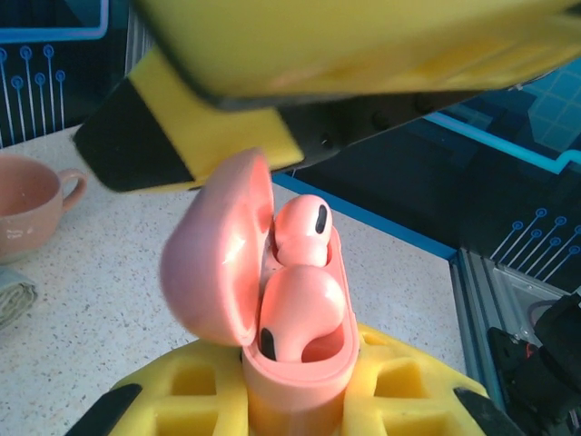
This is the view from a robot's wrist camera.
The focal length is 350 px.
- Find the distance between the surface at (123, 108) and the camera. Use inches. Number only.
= 3.2
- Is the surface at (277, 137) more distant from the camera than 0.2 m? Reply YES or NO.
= NO
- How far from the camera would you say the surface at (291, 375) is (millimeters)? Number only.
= 55
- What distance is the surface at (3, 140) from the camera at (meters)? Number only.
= 0.510
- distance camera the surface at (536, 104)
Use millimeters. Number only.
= 554
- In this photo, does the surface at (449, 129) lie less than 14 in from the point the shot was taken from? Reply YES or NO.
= NO
